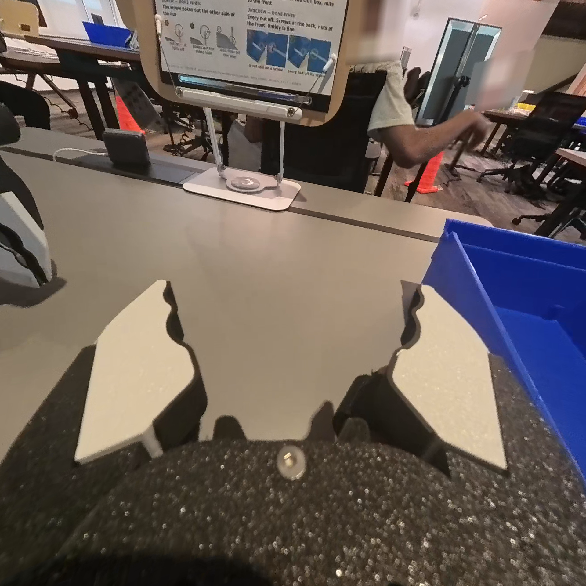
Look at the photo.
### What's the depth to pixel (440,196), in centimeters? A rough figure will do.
Pixel (440,196) sits about 287 cm away.

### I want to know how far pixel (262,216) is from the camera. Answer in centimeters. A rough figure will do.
Around 46 cm.

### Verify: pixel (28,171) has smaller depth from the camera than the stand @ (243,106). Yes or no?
no

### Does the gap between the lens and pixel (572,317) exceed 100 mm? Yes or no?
yes

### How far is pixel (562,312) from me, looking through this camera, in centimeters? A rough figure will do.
Maybe 32 cm.

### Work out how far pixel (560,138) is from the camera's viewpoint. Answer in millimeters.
Pixel (560,138) sits about 2769 mm away.

